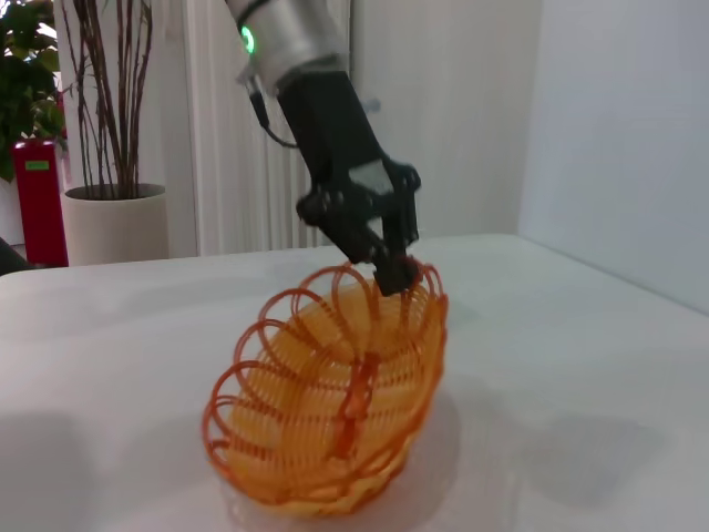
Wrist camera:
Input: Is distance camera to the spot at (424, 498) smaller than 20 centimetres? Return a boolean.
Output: False
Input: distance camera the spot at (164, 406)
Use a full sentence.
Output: Looking through the camera, the spot at (164, 406) is about 40 centimetres away.
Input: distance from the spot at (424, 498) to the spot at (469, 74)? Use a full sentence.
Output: The straight-line distance between the spot at (424, 498) and the spot at (469, 74) is 100 centimetres.
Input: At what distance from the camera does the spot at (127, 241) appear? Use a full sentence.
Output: The spot at (127, 241) appears at a camera distance of 183 centimetres.
